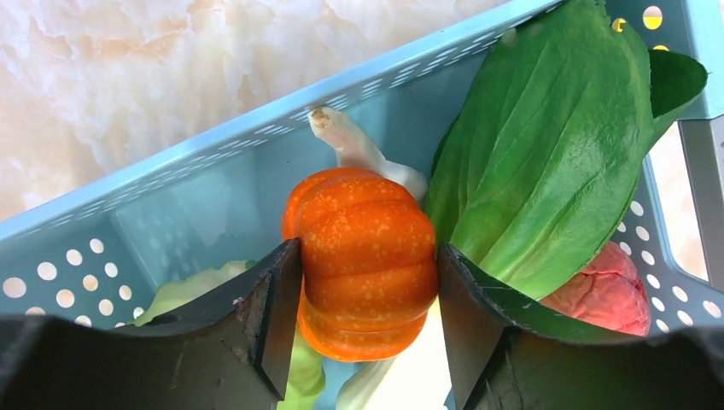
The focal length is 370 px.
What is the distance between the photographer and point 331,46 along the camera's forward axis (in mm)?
200

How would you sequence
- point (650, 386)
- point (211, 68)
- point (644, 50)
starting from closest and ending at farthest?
point (650, 386), point (644, 50), point (211, 68)

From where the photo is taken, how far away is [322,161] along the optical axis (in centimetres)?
21.2

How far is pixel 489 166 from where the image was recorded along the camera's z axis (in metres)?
0.144

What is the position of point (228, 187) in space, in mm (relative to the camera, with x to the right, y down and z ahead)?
(-81, -10, 213)

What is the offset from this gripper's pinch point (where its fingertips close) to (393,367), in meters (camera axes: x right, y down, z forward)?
(0.013, 0.064, 0.039)

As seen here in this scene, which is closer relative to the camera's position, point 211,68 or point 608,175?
point 608,175

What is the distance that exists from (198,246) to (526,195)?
183 mm

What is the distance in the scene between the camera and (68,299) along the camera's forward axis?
0.169 m

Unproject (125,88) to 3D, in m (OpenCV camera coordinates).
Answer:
(-0.133, -0.064, 0.201)

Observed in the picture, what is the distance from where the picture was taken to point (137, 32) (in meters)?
0.195

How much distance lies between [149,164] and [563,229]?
0.152m

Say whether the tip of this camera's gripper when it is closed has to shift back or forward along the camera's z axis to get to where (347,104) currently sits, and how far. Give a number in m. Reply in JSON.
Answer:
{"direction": "forward", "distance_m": 0.035}

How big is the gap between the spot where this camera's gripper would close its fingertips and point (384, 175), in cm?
4.0

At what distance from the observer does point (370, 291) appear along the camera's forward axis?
0.126 meters

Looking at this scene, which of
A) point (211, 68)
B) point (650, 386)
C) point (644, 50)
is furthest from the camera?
point (211, 68)

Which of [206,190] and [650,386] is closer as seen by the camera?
[650,386]

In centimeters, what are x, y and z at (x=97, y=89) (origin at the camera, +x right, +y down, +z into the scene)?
(-14.9, -6.4, 20.0)

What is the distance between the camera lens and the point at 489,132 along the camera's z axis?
146 mm

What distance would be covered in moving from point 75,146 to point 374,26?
0.181 m

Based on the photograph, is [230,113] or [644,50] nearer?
[644,50]

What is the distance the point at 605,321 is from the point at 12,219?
24.8 centimetres

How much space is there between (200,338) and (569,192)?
0.414ft

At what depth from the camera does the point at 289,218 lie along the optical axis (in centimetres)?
15.4

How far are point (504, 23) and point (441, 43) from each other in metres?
0.023

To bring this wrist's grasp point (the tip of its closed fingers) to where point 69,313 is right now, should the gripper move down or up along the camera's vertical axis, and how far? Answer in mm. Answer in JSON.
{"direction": "down", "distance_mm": 30}

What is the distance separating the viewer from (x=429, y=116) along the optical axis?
0.209 m
